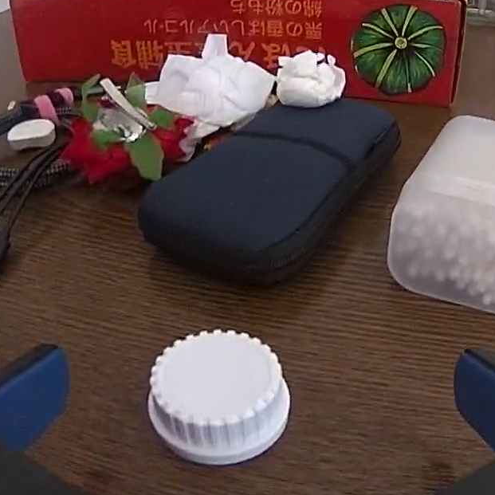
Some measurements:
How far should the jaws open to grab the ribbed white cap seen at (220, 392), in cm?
To grasp the ribbed white cap seen at (220, 392), the gripper must open about 3.9 centimetres.
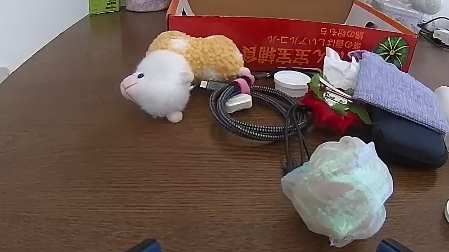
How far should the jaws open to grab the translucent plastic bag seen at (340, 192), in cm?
To grasp the translucent plastic bag seen at (340, 192), the gripper must open about 5.8 centimetres.
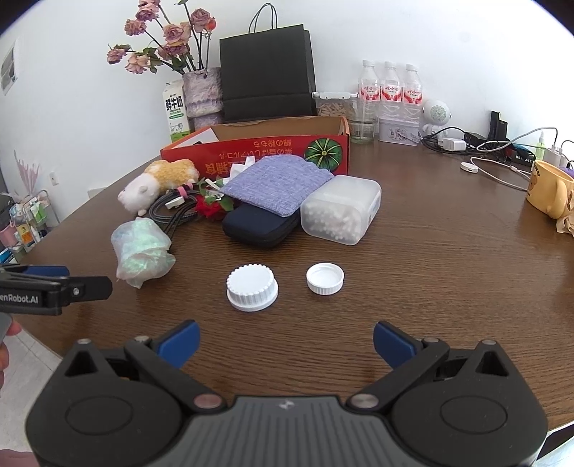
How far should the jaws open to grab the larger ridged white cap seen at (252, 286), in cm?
To grasp the larger ridged white cap seen at (252, 286), the gripper must open about 3.9 centimetres.
